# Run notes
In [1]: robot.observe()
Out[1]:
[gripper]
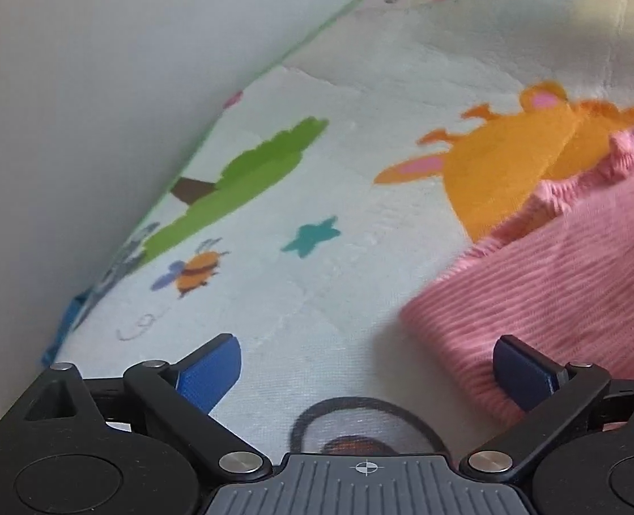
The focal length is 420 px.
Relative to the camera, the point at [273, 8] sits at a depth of 65.4 cm.
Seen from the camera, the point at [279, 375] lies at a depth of 20.8 cm.
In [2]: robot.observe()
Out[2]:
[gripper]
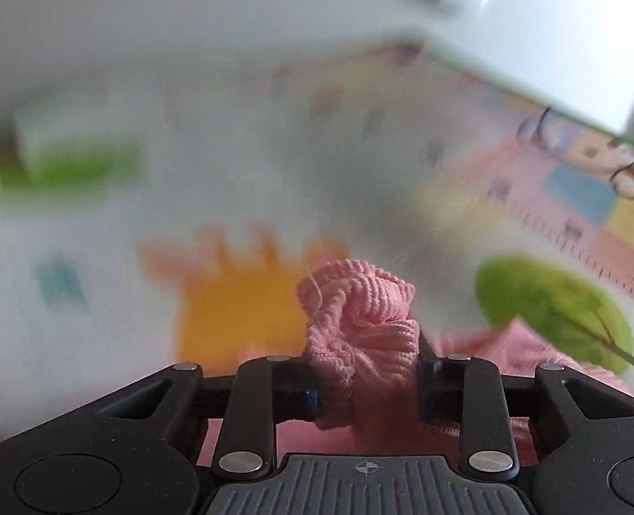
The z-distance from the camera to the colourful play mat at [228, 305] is 29.4 cm.
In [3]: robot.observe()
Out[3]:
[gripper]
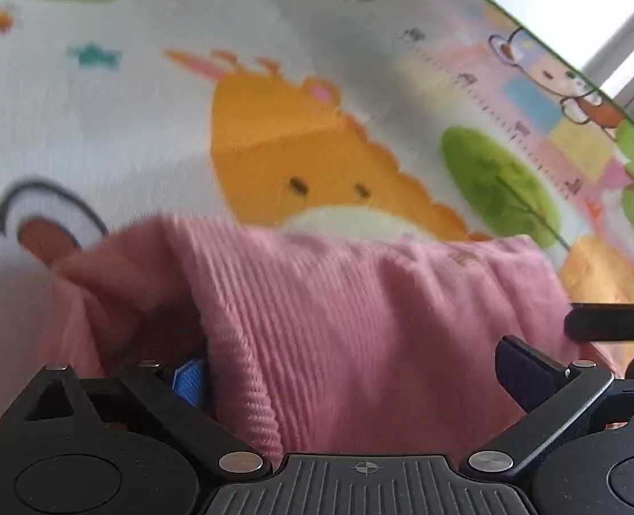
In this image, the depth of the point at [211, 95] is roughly 28.1 cm.
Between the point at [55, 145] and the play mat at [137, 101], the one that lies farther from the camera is the play mat at [137, 101].
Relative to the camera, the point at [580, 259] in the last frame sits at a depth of 38.4 cm.
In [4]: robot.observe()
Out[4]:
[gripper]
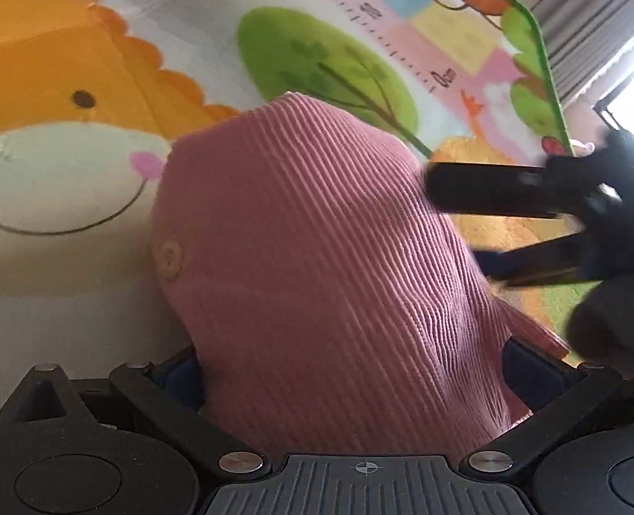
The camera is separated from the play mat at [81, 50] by 19.9 cm.
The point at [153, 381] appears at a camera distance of 9.6 cm.
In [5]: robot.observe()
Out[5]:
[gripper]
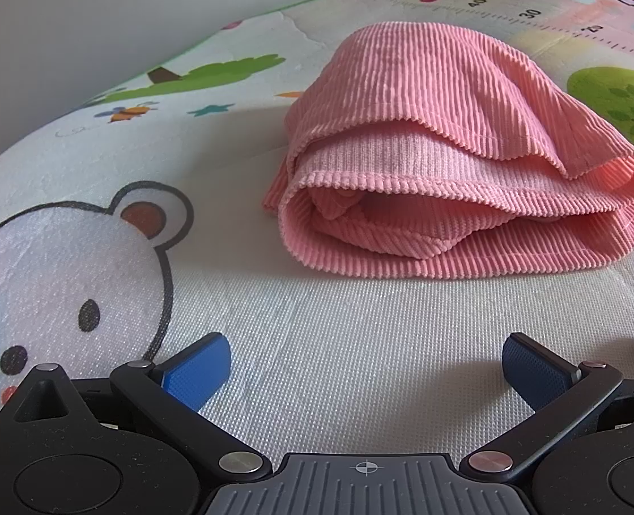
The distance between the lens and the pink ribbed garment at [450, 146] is 17.8 cm.
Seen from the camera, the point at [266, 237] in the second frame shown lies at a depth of 39.0 cm.
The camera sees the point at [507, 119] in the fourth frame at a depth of 39.4 cm.
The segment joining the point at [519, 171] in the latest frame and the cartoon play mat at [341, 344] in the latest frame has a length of 11.5 cm.
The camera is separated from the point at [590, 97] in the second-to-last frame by 165.1 cm.
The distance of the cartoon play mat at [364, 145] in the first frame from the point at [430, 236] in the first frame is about 19.1 cm.
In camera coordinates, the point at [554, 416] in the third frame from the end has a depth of 6.8 cm.
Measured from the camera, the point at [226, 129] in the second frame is 55.7 cm away.
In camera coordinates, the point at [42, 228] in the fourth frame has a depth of 13.8 cm.
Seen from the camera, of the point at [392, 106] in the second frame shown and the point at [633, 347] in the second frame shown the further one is the point at [392, 106] in the second frame shown.
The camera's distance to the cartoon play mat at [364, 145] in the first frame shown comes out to 39.8 cm.
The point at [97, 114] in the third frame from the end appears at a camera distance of 21.3 cm.
